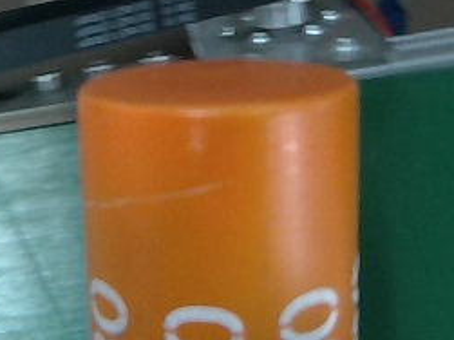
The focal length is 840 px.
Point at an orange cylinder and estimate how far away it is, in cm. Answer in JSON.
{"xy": [214, 257], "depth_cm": 12.3}
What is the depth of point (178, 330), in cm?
12.7
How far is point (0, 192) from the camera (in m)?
0.219
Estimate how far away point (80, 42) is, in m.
0.220
